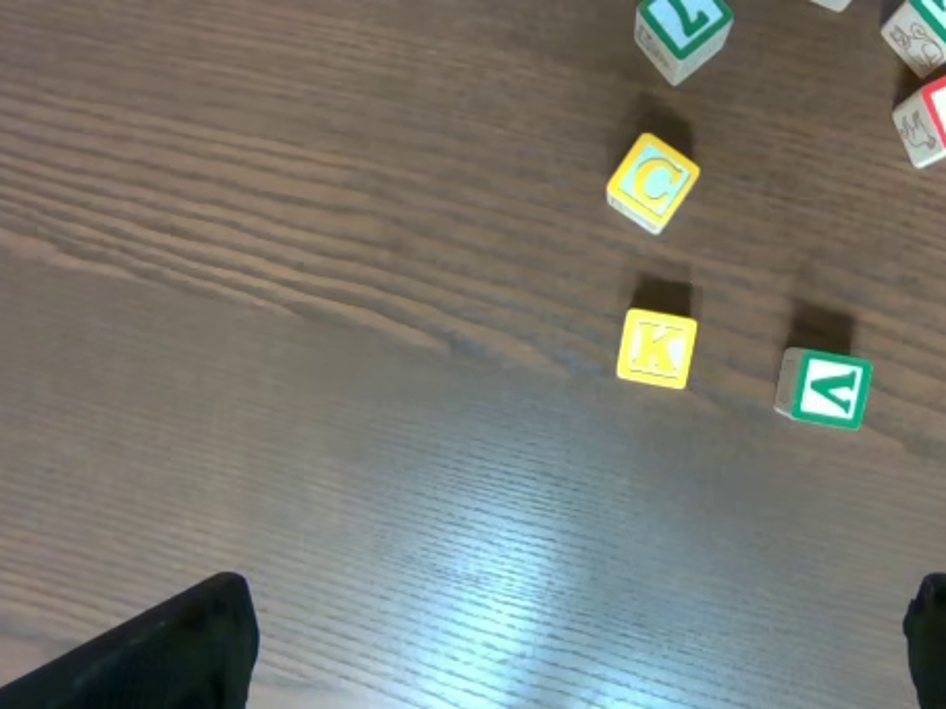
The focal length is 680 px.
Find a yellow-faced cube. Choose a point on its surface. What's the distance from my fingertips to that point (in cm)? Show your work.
Where the fingertips would meet: pixel (567, 614), depth: about 9.5 cm
Yellow-faced cube: pixel (655, 177), depth: about 28.4 cm
Forward = object depth - fingertip depth = 28.4 - 9.5 = 18.9 cm
Right of the fingertips: about 3.5 cm
Down from the fingertips: about -11.7 cm
Straight-line distance = sqrt(forward^2 + right^2 + down^2) = sqrt(18.9^2 + 3.5^2 + (-11.7)^2) = 22.5 cm
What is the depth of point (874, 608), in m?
0.322
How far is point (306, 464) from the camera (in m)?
0.332
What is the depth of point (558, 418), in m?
0.324
